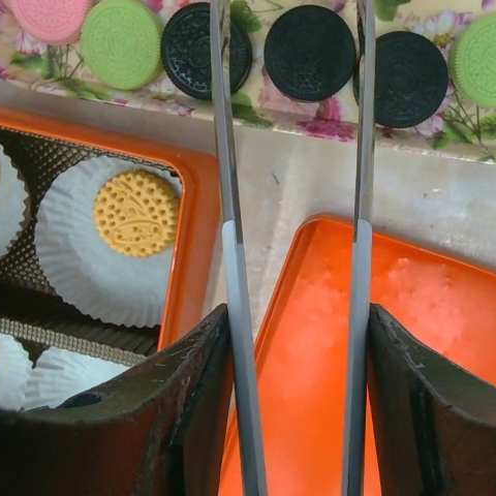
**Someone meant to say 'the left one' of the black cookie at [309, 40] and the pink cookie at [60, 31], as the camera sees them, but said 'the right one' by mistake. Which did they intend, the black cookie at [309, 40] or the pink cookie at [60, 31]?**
the pink cookie

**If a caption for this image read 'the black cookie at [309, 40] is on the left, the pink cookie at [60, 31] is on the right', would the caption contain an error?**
yes

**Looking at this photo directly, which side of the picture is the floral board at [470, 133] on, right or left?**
right

